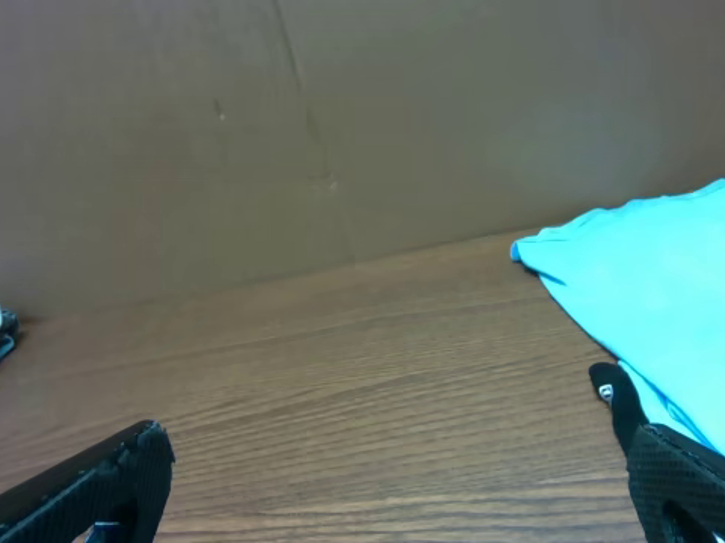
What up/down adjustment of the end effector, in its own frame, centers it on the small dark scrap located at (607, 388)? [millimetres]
Down by 137 millimetres.

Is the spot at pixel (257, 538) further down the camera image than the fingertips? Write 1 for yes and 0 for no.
1.

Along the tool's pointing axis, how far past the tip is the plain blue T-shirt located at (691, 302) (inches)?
10.6 inches.

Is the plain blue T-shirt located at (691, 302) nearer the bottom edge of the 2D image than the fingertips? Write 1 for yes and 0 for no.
0.

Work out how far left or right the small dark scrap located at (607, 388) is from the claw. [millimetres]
Right by 139 millimetres.

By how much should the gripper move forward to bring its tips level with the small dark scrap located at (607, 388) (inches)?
7.6 inches.

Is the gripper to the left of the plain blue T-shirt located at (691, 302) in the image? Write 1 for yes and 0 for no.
1

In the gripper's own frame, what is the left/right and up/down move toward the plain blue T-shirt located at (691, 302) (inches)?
Right by 9.0 inches, then down by 4.4 inches.

